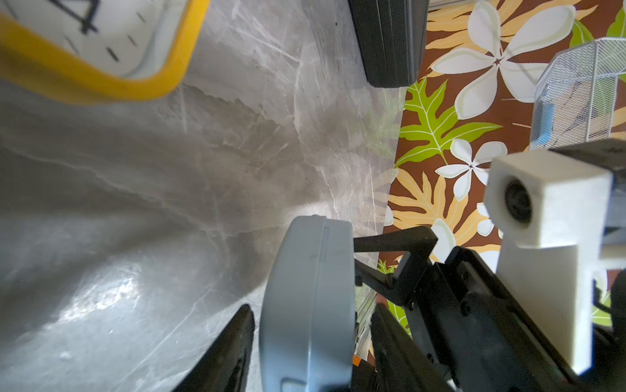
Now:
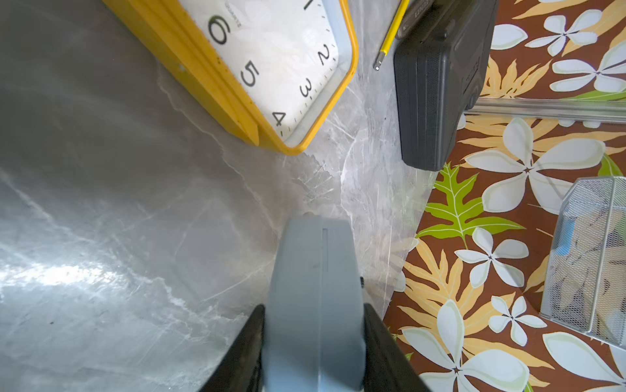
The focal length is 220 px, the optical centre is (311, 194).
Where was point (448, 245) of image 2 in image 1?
[428, 166]
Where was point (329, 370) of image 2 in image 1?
moved
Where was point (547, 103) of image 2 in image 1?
out of view
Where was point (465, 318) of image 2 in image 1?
[454, 232]
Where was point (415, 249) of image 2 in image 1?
[396, 179]
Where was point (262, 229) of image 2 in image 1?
[187, 239]
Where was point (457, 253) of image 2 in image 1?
[438, 171]
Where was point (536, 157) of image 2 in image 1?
[505, 43]
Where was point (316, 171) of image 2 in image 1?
[252, 124]
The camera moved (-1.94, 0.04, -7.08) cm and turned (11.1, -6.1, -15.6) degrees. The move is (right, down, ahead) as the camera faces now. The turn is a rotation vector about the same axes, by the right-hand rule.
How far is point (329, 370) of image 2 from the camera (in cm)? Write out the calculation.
Same point in image 1: it moved, so can't triangulate
Estimated depth: about 7.8 cm
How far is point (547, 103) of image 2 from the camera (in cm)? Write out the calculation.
Same point in image 1: out of view, so can't triangulate
Estimated depth: about 56.4 cm
